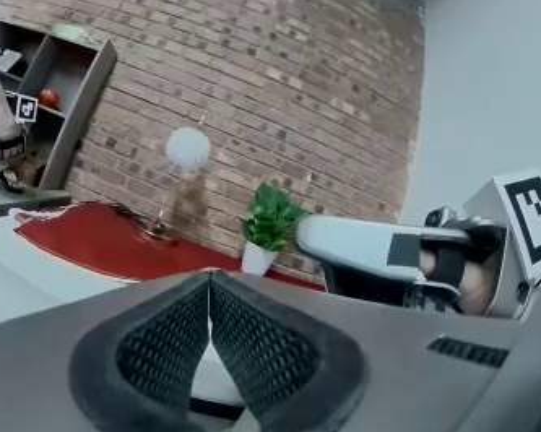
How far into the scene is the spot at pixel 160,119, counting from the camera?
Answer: Roughly 32.0 in
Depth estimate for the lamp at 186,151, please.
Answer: Roughly 24.8 in
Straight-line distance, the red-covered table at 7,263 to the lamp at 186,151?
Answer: Roughly 19.5 in
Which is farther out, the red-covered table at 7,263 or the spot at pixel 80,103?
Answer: The spot at pixel 80,103
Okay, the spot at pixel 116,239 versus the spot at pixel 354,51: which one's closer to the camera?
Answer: The spot at pixel 116,239
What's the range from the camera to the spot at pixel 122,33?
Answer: Roughly 27.5 in
